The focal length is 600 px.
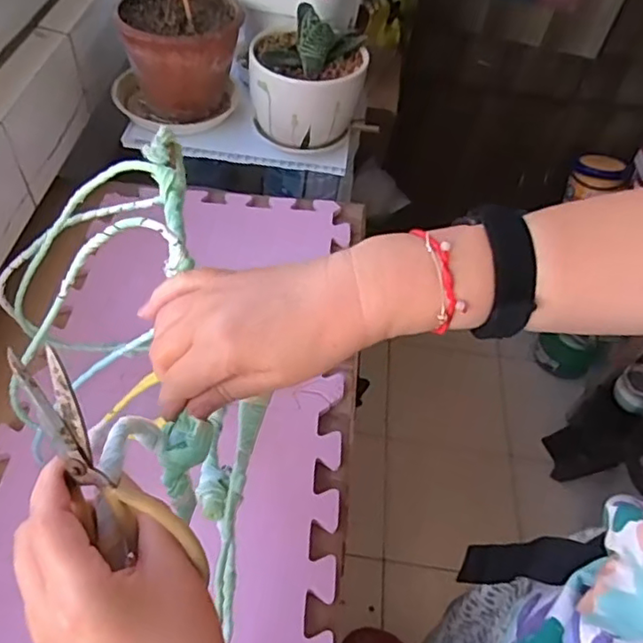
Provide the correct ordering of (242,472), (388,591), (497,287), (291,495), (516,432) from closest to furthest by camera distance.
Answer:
(497,287) → (242,472) → (291,495) → (388,591) → (516,432)

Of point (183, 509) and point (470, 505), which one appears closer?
point (183, 509)

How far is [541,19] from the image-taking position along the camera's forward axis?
1391mm

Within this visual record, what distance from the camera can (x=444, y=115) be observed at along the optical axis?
5.192 ft

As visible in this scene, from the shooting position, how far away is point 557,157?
1716 mm

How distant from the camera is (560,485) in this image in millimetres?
1519

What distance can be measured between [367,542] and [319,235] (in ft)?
2.604

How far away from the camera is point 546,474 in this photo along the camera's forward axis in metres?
1.529

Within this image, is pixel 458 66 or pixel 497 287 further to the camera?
pixel 458 66

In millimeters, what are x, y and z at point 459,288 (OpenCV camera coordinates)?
(71, -17, 318)

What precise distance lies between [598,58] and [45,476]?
1.553m

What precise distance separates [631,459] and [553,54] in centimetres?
93.2

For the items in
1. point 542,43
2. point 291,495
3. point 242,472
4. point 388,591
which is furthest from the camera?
point 542,43

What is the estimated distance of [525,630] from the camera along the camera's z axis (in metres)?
0.355

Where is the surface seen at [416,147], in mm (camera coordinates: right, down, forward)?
(250, -465, 1639)

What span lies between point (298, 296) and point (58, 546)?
0.546ft

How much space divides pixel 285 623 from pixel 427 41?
1.330 m

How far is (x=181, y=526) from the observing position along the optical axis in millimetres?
270

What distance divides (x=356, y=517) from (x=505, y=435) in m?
0.475

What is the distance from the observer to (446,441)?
1.549 meters

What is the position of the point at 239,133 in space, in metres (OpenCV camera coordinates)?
(-0.109, -0.244, 0.775)

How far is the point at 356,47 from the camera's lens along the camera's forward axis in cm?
74.4

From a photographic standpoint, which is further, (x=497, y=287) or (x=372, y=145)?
(x=372, y=145)
